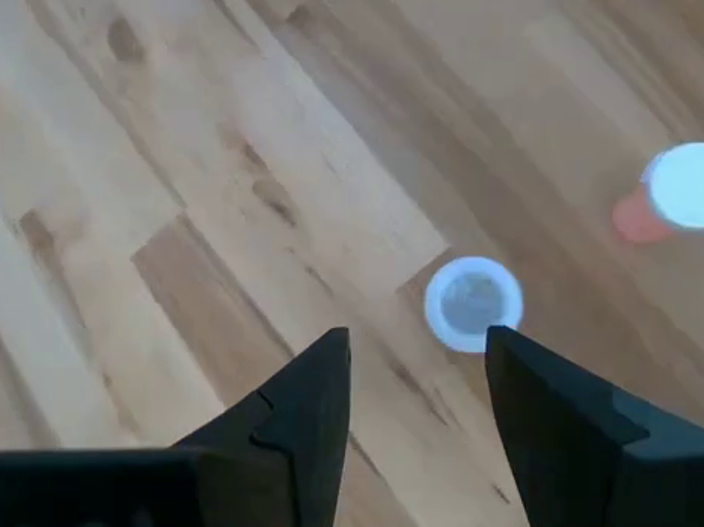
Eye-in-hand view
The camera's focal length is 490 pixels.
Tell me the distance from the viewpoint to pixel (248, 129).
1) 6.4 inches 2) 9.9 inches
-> 2) 9.9 inches
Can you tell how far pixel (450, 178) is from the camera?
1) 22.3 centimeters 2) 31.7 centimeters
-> 1) 22.3 centimeters
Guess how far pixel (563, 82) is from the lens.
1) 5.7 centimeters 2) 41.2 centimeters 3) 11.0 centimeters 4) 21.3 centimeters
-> 4) 21.3 centimeters
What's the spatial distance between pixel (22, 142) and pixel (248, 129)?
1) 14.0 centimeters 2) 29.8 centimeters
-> 1) 14.0 centimeters
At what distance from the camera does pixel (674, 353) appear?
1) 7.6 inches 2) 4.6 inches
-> 1) 7.6 inches
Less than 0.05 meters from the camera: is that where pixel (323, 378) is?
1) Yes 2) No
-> 2) No
